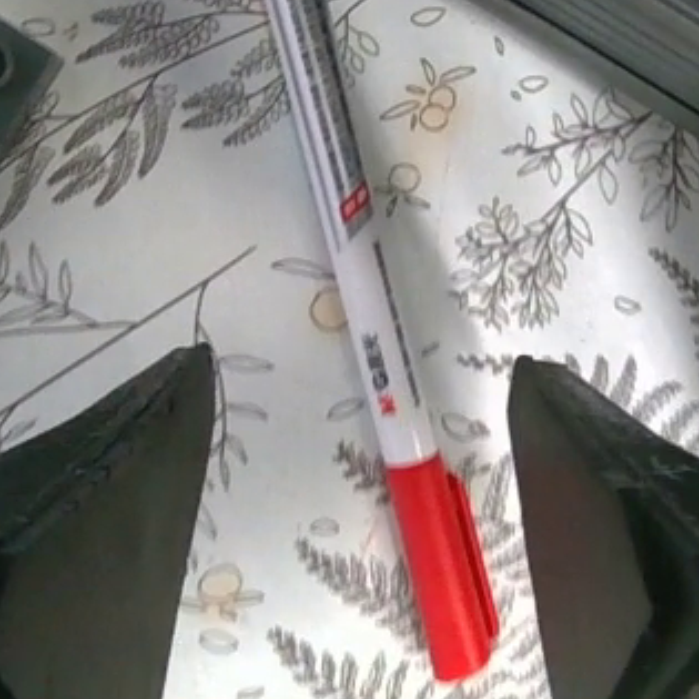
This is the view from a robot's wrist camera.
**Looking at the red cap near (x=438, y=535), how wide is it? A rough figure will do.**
14 mm.

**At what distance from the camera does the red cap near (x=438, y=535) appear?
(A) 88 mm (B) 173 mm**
(B) 173 mm

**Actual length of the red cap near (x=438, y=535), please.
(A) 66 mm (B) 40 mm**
(B) 40 mm

